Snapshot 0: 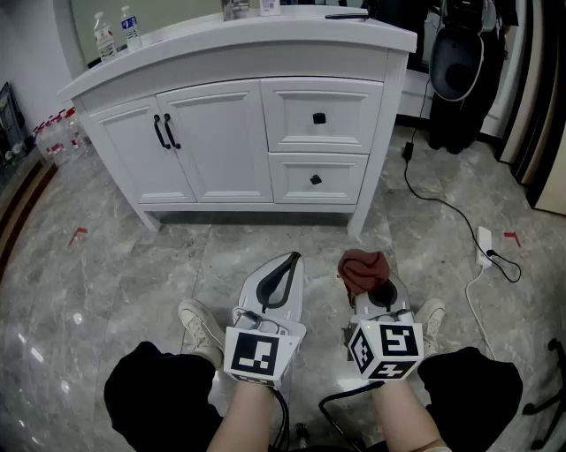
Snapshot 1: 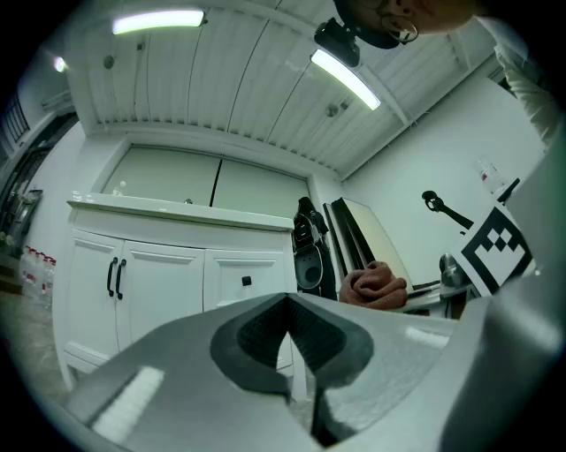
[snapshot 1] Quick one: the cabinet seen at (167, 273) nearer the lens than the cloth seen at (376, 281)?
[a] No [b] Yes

[a] No

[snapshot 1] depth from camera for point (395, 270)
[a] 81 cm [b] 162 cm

[b] 162 cm

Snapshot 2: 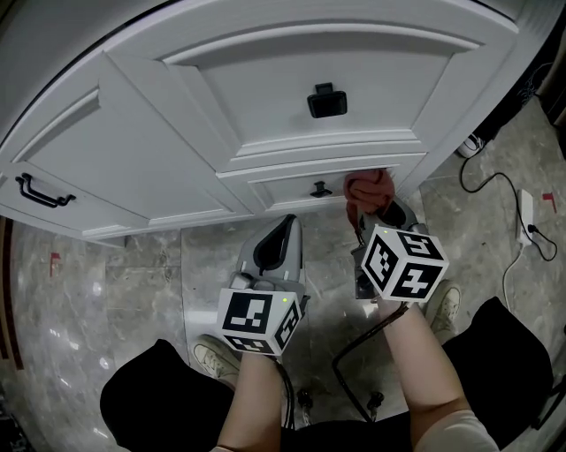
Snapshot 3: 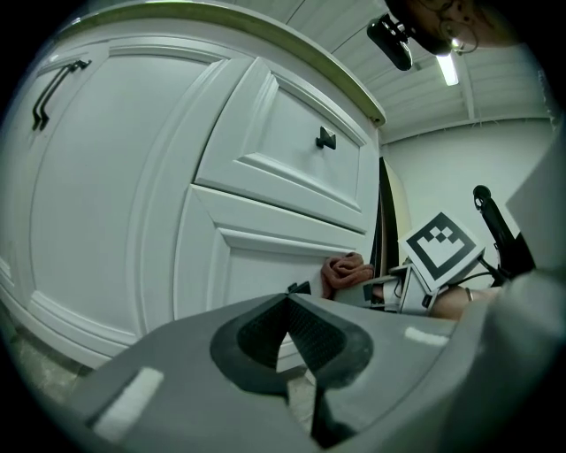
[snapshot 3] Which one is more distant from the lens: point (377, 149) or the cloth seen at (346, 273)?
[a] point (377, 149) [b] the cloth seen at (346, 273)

[a] point (377, 149)

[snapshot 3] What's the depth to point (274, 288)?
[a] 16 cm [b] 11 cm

[a] 16 cm

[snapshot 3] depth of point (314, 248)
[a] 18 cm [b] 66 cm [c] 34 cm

[a] 18 cm

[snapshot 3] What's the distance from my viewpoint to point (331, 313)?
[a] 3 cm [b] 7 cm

[b] 7 cm

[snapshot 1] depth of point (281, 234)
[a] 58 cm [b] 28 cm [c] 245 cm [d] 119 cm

[a] 58 cm

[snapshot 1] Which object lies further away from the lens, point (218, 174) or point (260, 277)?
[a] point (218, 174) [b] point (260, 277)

[a] point (218, 174)

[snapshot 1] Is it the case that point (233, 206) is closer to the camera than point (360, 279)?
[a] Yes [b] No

[b] No

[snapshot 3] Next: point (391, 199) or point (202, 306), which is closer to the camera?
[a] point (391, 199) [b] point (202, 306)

[b] point (202, 306)

